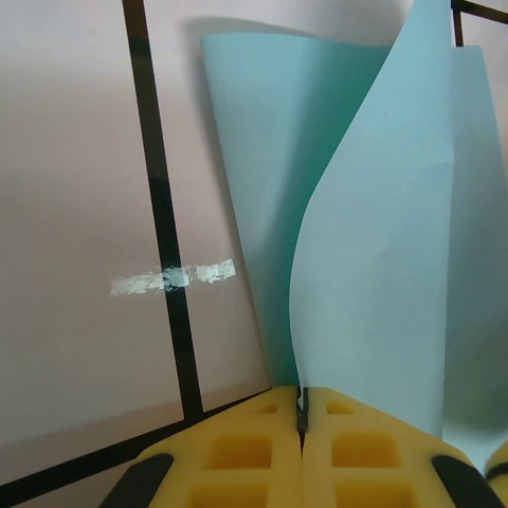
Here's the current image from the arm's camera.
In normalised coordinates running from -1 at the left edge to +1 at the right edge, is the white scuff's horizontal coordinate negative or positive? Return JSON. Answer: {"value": "negative"}
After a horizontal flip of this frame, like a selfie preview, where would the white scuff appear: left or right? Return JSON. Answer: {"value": "right"}
